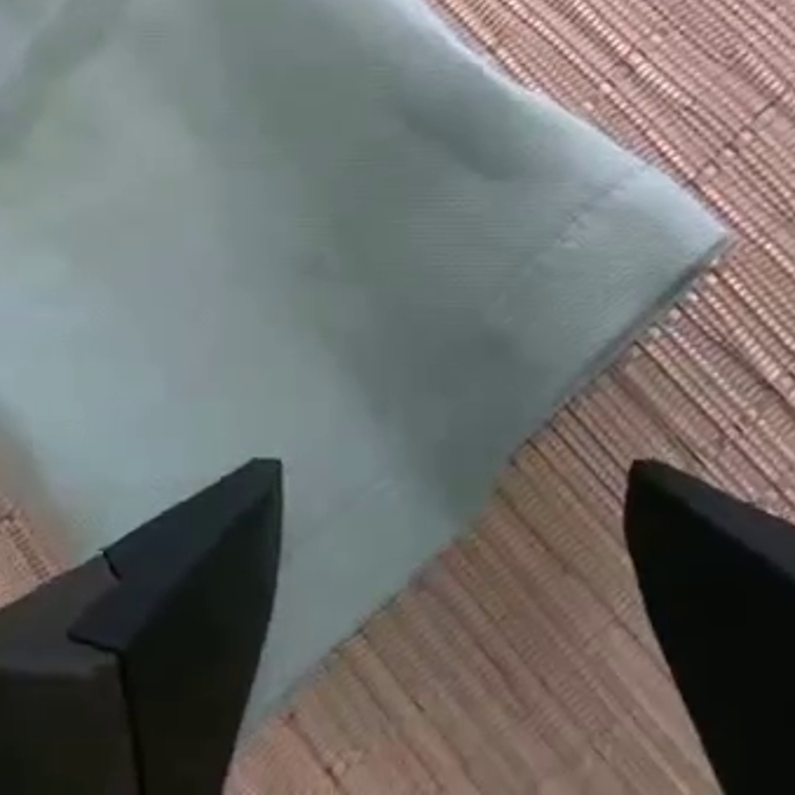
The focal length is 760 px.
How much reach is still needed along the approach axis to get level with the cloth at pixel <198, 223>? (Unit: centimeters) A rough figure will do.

5

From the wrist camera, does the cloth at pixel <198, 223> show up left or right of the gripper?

left

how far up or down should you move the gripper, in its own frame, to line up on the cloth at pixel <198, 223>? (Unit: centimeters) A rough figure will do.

up 3

